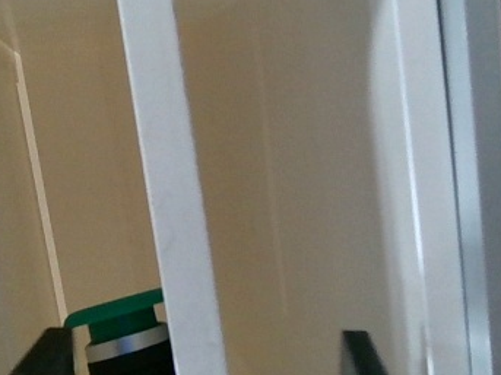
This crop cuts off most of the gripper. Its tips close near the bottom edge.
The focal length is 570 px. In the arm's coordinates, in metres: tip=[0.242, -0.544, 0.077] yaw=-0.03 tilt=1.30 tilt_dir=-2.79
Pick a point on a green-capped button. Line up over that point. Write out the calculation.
Green-capped button: pixel (116, 345)
Spot straight below the gripper: (385, 326)
Offset right in the image ≈ -0.026 m
Offset up in the image ≈ -0.008 m
Image right, in the arm's axes = (cos(yaw), sin(yaw)) = (cos(-0.03), sin(-0.03)) = (1.000, -0.030)
Image up, in the arm's axes = (-sin(yaw), cos(yaw)) = (0.030, 1.000)
Move = offset right × image right + offset up × image up = -0.026 × (1.000, -0.030) + (-0.008) × (0.030, 1.000) = (-0.026, -0.007) m
New position = tip + move = (0.242, -0.544) + (-0.026, -0.007) = (0.216, -0.551) m
Length of the move = √((-0.026)² + (-0.007)²) = 0.027 m
Lined up before the move (within 0.02 m)? 0.027 ≥ 0.02, so no
